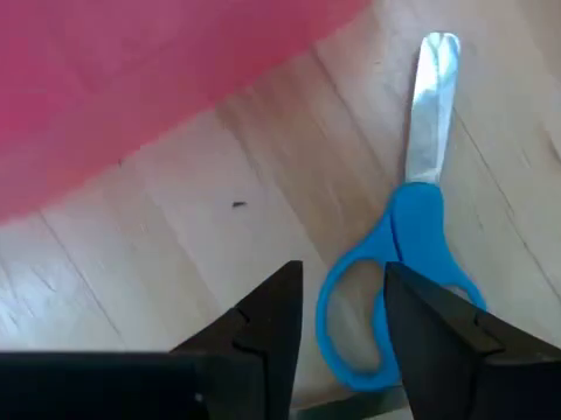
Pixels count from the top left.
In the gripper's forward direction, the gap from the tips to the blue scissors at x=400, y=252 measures 1.0 inches.
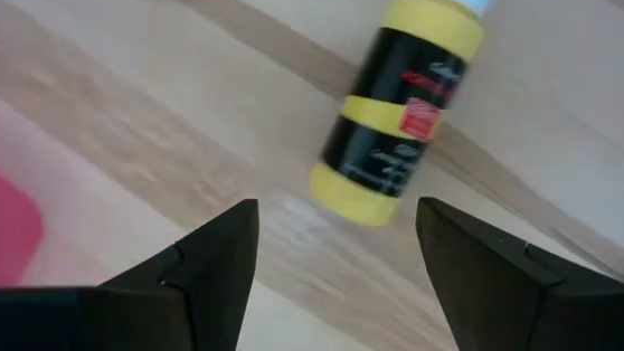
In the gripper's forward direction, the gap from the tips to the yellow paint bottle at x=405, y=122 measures 0.7 inches.
